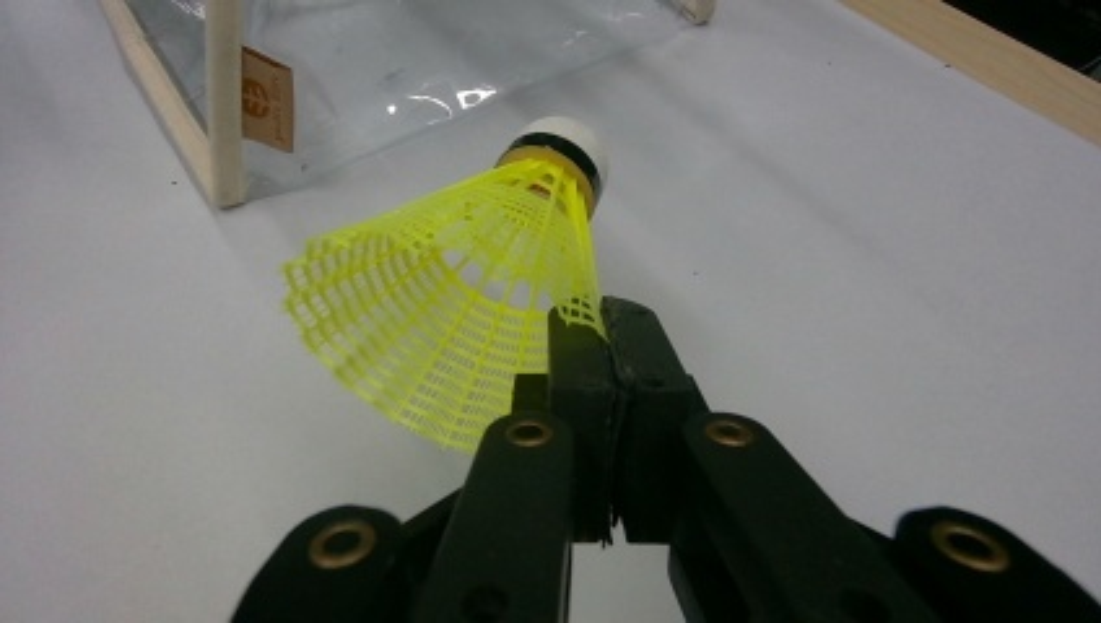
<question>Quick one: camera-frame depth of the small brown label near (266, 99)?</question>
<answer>I'd estimate 18.7 cm.</answer>
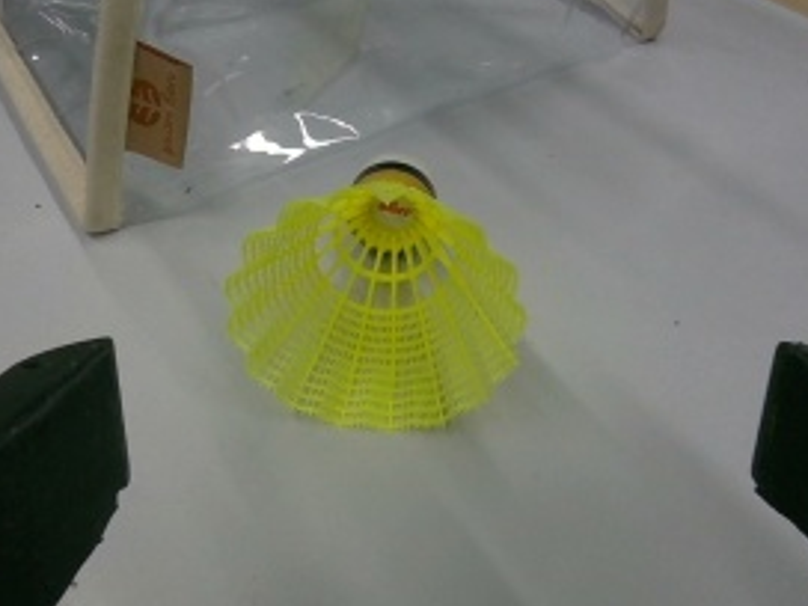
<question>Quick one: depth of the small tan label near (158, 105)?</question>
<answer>I'd estimate 18.0 cm.</answer>
